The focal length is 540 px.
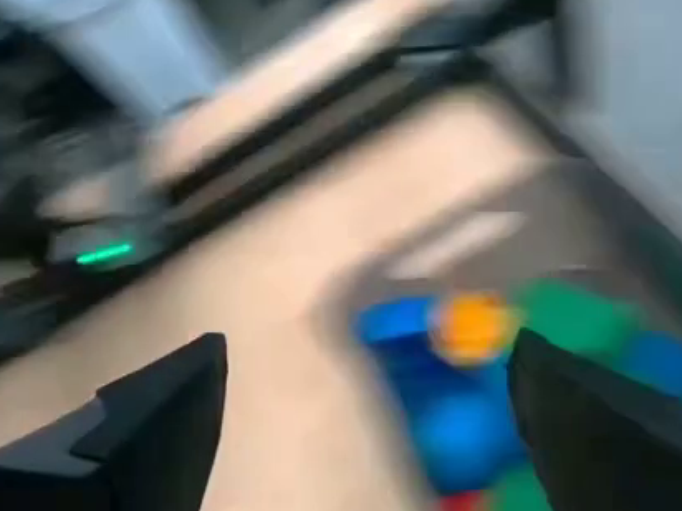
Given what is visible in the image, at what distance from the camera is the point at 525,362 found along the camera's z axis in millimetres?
99

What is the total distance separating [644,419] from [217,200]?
38.6 cm

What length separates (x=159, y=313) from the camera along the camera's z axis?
1.315ft

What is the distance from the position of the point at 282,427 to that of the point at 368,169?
7.36 inches

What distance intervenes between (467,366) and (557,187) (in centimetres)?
12.6

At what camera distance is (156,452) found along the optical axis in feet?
0.221

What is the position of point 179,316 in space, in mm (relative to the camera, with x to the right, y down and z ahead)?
(-119, 45, 390)

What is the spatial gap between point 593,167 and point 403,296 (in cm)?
12.5

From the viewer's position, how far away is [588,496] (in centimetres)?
8.1

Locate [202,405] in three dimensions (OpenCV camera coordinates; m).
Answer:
(-0.022, 0.024, 0.084)

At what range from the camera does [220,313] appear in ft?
1.230

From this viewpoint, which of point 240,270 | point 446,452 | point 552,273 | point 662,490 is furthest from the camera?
point 240,270

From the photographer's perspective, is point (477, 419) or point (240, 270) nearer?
point (477, 419)

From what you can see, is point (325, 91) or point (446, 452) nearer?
point (446, 452)

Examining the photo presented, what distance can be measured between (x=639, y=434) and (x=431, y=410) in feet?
0.562

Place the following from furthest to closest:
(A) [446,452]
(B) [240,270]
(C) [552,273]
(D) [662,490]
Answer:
(B) [240,270] → (C) [552,273] → (A) [446,452] → (D) [662,490]

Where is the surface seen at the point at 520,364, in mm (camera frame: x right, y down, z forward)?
(33, 20, 101)

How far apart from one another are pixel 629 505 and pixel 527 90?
314mm

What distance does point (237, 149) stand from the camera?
0.423 metres

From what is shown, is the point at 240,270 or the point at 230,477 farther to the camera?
the point at 240,270

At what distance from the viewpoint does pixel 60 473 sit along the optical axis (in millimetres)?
52

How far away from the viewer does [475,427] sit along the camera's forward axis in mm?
227

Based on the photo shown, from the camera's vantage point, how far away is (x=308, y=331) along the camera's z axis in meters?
0.336
